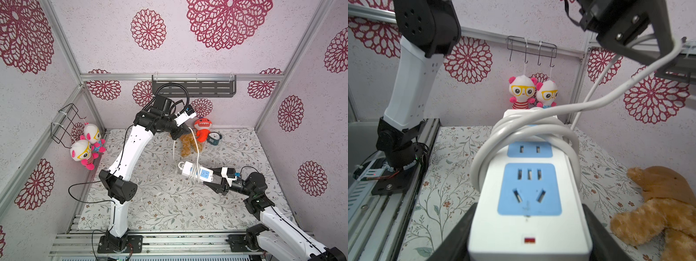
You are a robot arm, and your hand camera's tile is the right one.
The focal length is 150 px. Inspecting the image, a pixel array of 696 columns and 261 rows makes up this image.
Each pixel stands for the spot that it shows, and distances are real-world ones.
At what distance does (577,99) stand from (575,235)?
0.922 m

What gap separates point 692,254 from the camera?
27.4 cm

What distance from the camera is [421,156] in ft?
1.565

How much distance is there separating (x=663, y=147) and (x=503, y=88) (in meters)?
0.693

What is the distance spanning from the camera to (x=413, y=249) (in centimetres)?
29.6

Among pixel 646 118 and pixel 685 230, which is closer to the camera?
pixel 685 230

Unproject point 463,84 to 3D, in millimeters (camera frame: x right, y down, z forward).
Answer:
(-272, -201, 718)

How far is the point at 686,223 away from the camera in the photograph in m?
0.302

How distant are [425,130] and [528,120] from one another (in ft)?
2.220

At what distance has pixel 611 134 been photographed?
2.264 feet

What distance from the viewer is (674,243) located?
29.5 centimetres

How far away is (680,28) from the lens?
0.439 metres

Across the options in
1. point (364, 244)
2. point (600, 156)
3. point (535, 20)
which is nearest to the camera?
point (364, 244)

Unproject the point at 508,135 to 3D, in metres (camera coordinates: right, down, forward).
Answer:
(-0.009, 0.003, 0.103)

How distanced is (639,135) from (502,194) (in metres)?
0.689

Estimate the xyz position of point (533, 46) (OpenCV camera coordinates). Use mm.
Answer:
(54, -370, 703)

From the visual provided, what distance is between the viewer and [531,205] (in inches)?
2.98

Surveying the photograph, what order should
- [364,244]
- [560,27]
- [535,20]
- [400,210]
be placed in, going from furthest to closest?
[560,27], [535,20], [400,210], [364,244]

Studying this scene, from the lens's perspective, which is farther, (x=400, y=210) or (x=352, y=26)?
(x=352, y=26)

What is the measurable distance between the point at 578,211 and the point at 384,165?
575 mm

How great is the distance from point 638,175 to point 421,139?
73.9 cm

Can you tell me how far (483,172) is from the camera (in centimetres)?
10.3
